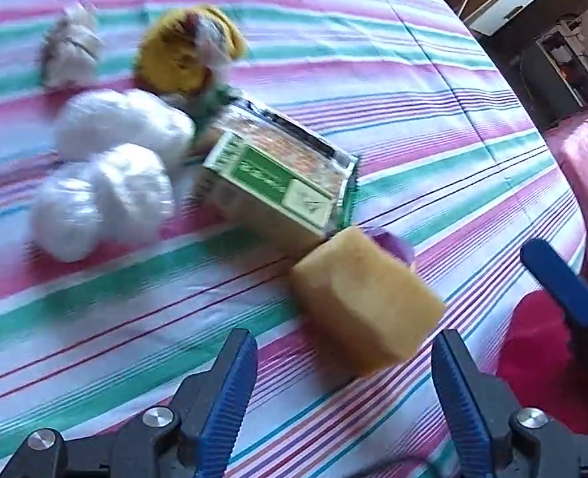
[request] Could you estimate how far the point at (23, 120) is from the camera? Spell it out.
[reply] eighteen centimetres
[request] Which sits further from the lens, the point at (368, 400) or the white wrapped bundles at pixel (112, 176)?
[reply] the point at (368, 400)
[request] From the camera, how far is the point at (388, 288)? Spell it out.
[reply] eighteen centimetres
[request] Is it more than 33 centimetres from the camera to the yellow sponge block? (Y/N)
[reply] N
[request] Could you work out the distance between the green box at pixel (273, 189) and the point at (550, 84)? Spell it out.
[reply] two hundred fifty-one centimetres
